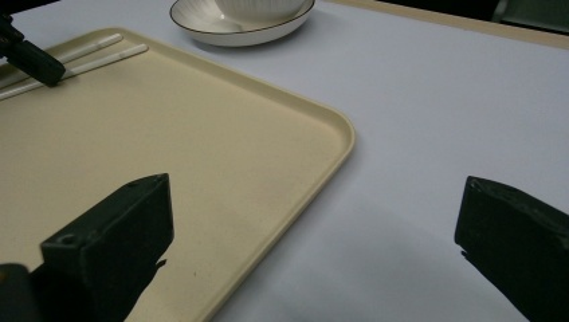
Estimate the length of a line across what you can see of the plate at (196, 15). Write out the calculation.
Physical size ≈ 15.1 cm
Edge pixels: (176, 23), (302, 23)
Size in pixels = 302 − 176 = 126 px
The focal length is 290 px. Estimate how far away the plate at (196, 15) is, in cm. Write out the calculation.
Depth = focal length × physical size ÷ size in pixels = 290 × 15.1 ÷ 126 = 34.8 cm
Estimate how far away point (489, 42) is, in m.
0.319
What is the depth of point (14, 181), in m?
0.221
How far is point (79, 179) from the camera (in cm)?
21.8
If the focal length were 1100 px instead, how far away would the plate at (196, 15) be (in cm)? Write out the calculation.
Depth = focal length × physical size ÷ size in pixels = 1100 × 15.1 ÷ 126 = 131.8 cm
